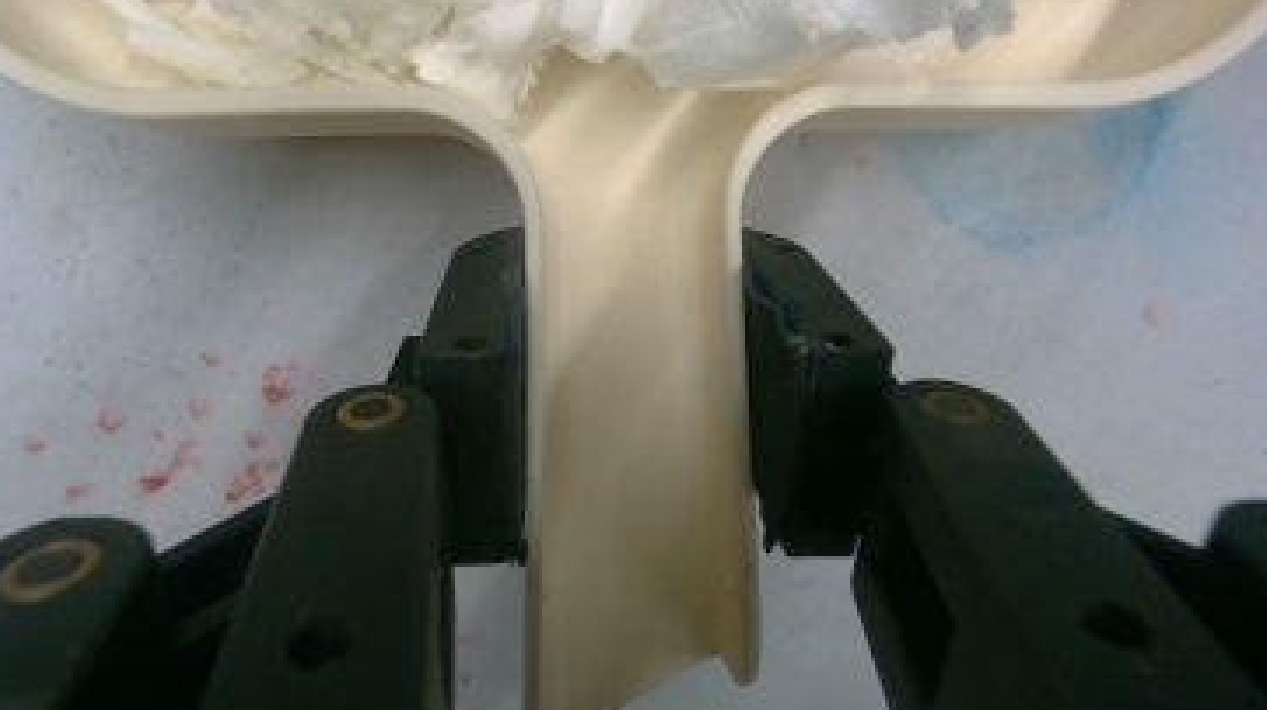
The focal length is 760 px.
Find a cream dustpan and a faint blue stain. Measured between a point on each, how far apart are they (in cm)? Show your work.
Cream dustpan: at (628, 155), depth ≈ 10.2 cm
Faint blue stain: at (1020, 187), depth ≈ 12.4 cm
Gap across the image ≈ 6.6 cm
Depth gap = 12.4 - 10.2 = 2.2 cm
Straight-line distance = sqrt(gap across the image^2 + depth gap^2) = sqrt(6.6^2 + 2.2^2) = 7.0 cm
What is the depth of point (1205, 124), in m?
0.125
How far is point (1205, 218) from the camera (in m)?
0.126
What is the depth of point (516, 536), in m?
0.083
